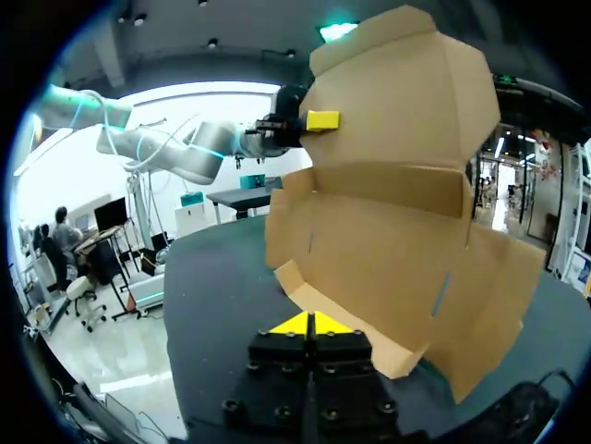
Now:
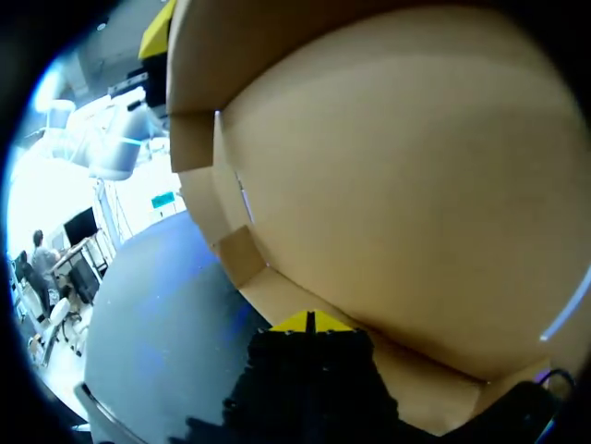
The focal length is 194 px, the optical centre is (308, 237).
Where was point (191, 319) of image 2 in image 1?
[262, 309]
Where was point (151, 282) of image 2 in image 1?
[222, 284]
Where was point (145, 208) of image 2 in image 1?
[174, 205]
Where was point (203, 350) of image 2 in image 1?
[273, 324]
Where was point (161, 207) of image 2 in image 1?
[189, 206]
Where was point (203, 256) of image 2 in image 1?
[260, 271]
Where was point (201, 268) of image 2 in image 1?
[261, 279]
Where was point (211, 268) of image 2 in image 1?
[268, 280]
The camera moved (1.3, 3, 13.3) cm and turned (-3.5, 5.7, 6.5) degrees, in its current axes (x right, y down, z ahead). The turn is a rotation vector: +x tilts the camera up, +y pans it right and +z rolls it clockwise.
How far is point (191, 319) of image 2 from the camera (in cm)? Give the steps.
In image 1: (262, 309)
Lens distortion: too large to triangulate
Depth by eye ~ 12.3 cm
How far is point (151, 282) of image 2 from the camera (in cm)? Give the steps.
In image 1: (222, 284)
Lens distortion: too large to triangulate
Depth by eye ~ 17.2 cm
